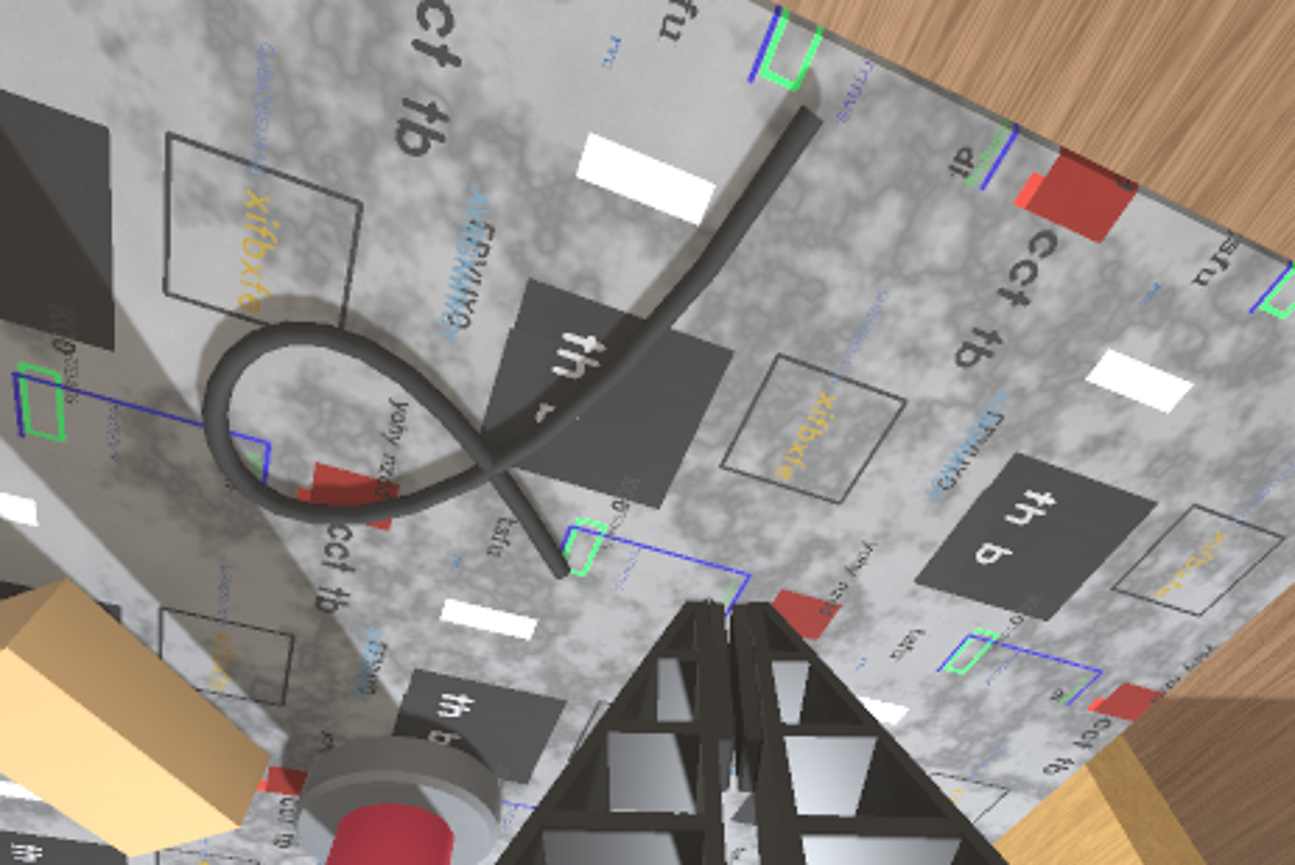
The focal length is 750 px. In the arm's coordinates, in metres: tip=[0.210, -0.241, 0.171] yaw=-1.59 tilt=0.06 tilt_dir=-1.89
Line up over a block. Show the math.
Block: at (82, 720)
Where the gripper would land: (674, 312)
Error right in the image ≈ -0.204 m
Error up in the image ≈ -0.137 m
Image right, in the arm's axes = (cos(yaw), sin(yaw)) = (cos(-1.59), sin(-1.59)) = (-0.019, -1.000)
Image up, in the arm's axes = (-sin(yaw), cos(yaw)) = (1.000, -0.019)
Move = error right × image right + error up × image up = -0.204 × (-0.019, -1.000) + (-0.137) × (1.000, -0.019) = (-0.133, 0.207) m
Goal = tip + move = (0.210, -0.241) + (-0.133, 0.207) = (0.077, -0.034) m
Distance to move = √((-0.133)² + 0.207²) = 0.246 m
Lined up to begin with (within 0.02 m)? 0.246 ≥ 0.02, so no
